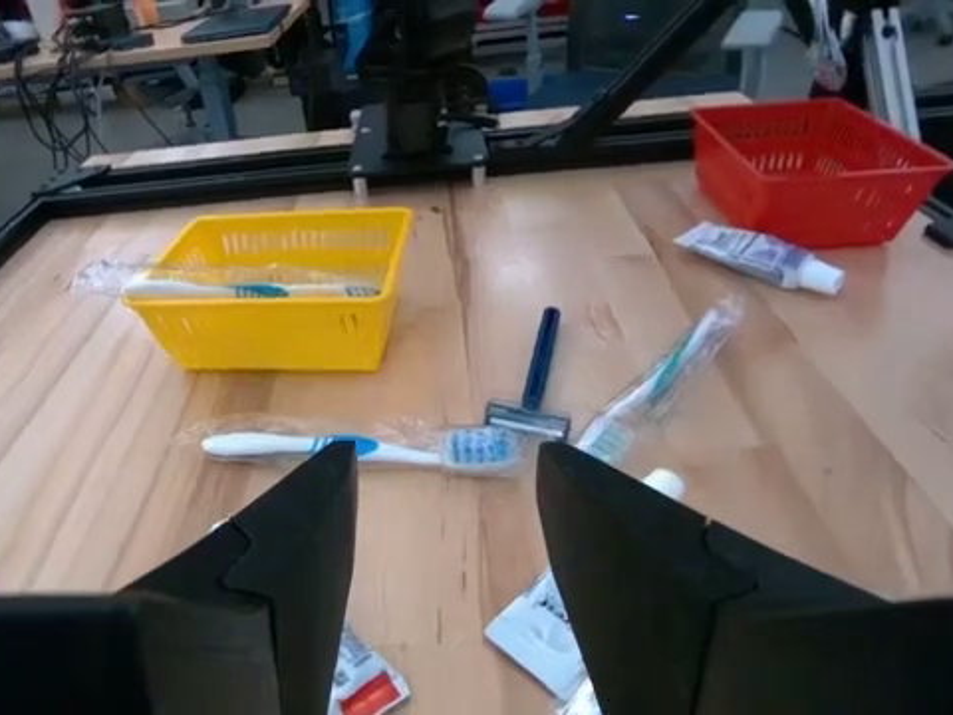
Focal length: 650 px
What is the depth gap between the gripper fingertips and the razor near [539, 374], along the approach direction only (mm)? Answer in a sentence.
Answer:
Moving straight along its axis, the tool tip reaches the level of the razor near [539, 374] after 228 mm.
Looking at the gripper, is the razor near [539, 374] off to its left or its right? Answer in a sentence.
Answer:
With respect to the fingers, the razor near [539, 374] is located on the right.
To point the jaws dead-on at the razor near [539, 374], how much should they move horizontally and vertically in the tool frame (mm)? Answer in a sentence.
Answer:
The alignment correction needed for the razor near [539, 374] in the gripper's frame is 68 mm right and 69 mm down.
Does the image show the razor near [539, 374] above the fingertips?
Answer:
Yes.
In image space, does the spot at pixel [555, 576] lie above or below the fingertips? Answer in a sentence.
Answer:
In the shot, the spot at pixel [555, 576] is below the fingertips.
